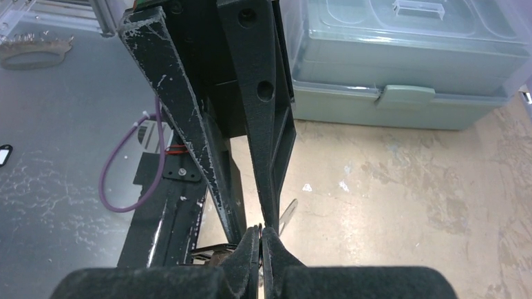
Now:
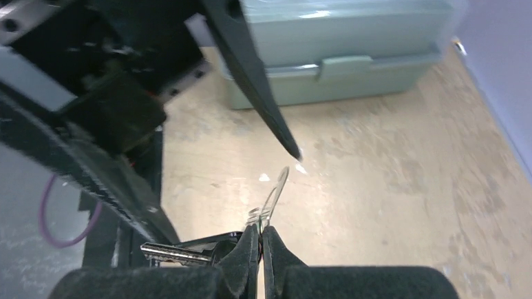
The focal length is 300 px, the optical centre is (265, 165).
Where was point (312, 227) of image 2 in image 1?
[346, 244]
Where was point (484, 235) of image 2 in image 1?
[527, 293]
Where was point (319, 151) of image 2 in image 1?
[365, 173]
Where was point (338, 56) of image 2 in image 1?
[402, 84]
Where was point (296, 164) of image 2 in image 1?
[340, 181]
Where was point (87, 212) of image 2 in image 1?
[140, 186]
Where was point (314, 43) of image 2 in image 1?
[381, 67]
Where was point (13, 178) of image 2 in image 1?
[84, 143]
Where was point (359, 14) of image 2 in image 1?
[431, 47]
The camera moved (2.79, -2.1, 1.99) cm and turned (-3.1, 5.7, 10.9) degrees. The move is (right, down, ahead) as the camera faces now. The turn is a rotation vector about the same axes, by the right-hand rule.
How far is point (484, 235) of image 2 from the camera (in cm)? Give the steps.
Match in image 1: (527, 293)
Lens distortion: small
Corrected for the turn = (527, 293) rotated by (3.1, -5.7, -10.9) degrees = (491, 221)
Parallax in y = 221 - 235 = -14 px
Pixels from centre = 221 - 165 = 56 px
Depth = (focal length * move down - pixels from centre * move ahead) / parallax = (300 * (-2.1) - 56 * 1.99) / (-14) = (-630 - 111.44) / (-14) = -741.44 / (-14) = 53.0 cm
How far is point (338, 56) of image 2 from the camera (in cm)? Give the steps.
Match in image 1: (402, 84)
Lens distortion: small
Corrected for the turn = (402, 84) rotated by (3.1, -5.7, -10.9) degrees = (351, 48)
Parallax in x = 351 - 338 = 13 px
Pixels from centre = 351 - 265 = 86 px
Depth = (focal length * move right - pixels from centre * move ahead) / parallax = (300 * 2.79 - 86 * 1.99) / 13 = (837 - 171.14) / 13 = 665.86 / 13 = 51.2 cm
